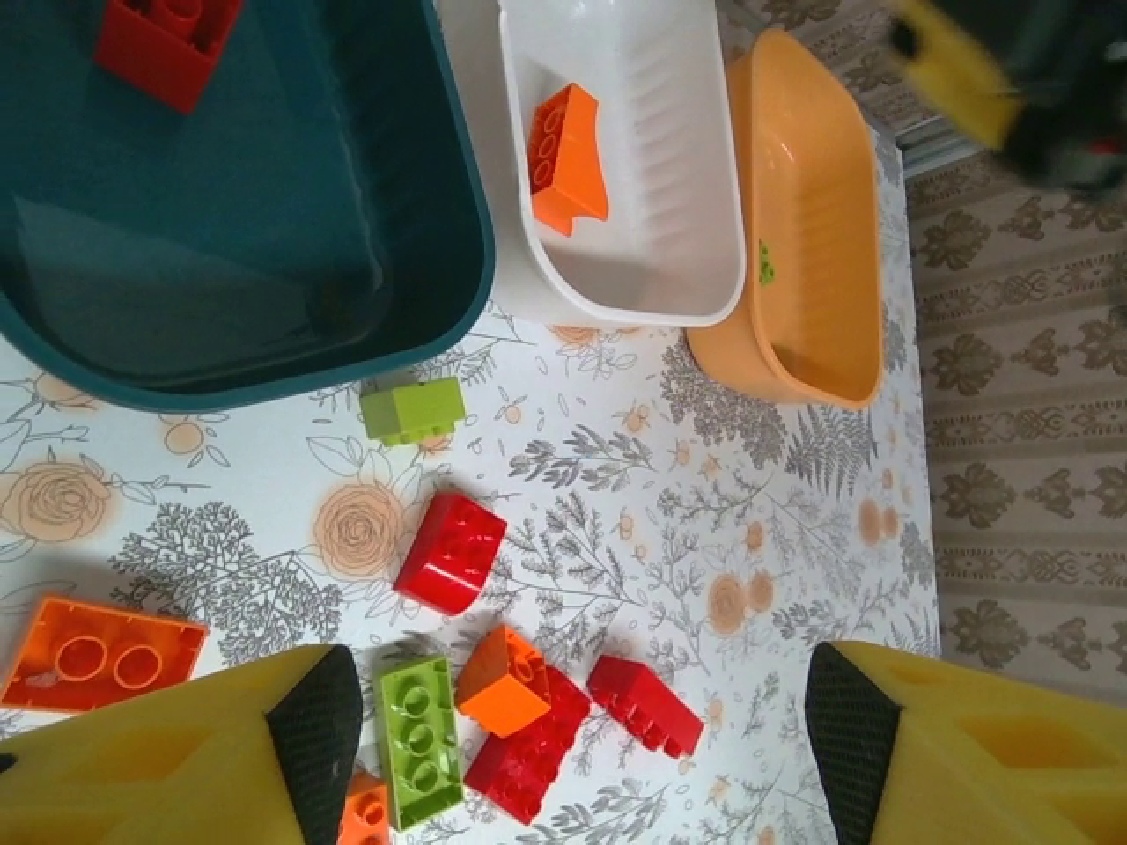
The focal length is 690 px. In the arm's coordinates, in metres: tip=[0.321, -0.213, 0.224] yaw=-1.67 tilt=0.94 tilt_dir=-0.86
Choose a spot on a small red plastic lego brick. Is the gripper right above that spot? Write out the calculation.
Small red plastic lego brick: at (448, 564)
Going straight down, the gripper lands at: (186, 598)
Offset right in the image ≈ 0.096 m
Offset up in the image ≈ 0.011 m
Image right, in the arm's axes = (cos(yaw), sin(yaw)) = (cos(-1.67), sin(-1.67)) = (-0.099, -0.995)
Image up, in the arm's axes = (-sin(yaw), cos(yaw)) = (0.995, -0.099)
Move = offset right × image right + offset up × image up = 0.096 × (-0.099, -0.995) + 0.011 × (0.995, -0.099) = (0.001, -0.097) m
New position = tip + move = (0.321, -0.213) + (0.001, -0.097) = (0.322, -0.310) m
Distance to move = √(0.001² + (-0.097)²) = 0.097 m
Lined up (within 0.02 m)? 0.097 ≥ 0.02, so no
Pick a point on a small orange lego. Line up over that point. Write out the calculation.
Small orange lego: at (566, 171)
Going straight down, the gripper lands at: (186, 598)
Offset right in the image ≈ 0.149 m
Offset up in the image ≈ 0.204 m
Image right, in the arm's axes = (cos(yaw), sin(yaw)) = (cos(-1.67), sin(-1.67)) = (-0.099, -0.995)
Image up, in the arm's axes = (-sin(yaw), cos(yaw)) = (0.995, -0.099)
Move = offset right × image right + offset up × image up = 0.149 × (-0.099, -0.995) + 0.204 × (0.995, -0.099) = (0.188, -0.168) m
New position = tip + move = (0.321, -0.213) + (0.188, -0.168) = (0.509, -0.381) m
Distance to move = √(0.188² + (-0.168)²) = 0.252 m
Lined up before the move (within 0.02 m)? 0.252 ≥ 0.02, so no
